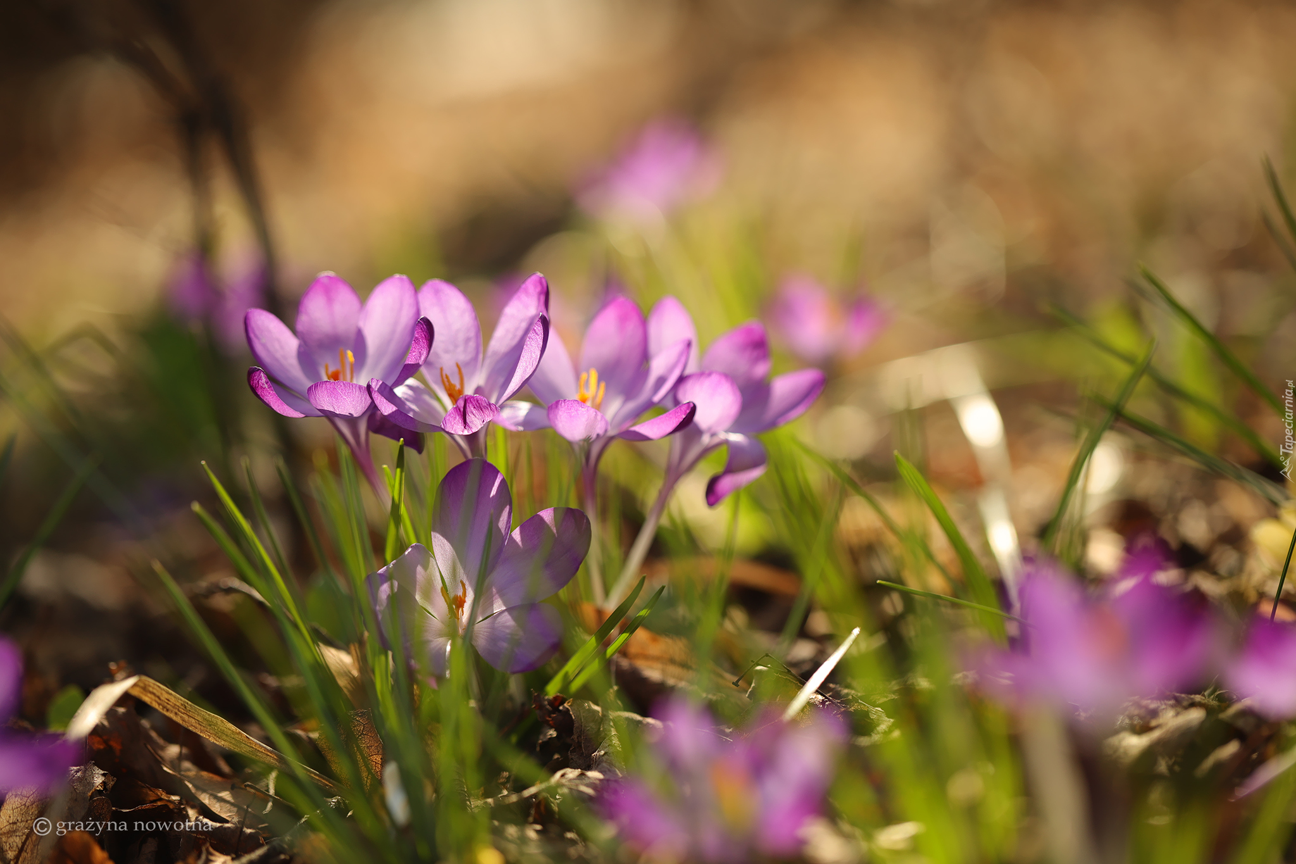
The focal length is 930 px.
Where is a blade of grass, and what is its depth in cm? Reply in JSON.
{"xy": [1173, 387], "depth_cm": 25.2}
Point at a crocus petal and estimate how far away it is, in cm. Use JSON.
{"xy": [473, 514], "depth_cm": 19.7}
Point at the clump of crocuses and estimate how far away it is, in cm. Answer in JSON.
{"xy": [1100, 644], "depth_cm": 18.6}
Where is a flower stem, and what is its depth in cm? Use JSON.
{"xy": [594, 532], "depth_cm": 25.2}
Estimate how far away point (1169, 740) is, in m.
0.199
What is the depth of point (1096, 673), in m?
0.184
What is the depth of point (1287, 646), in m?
0.190
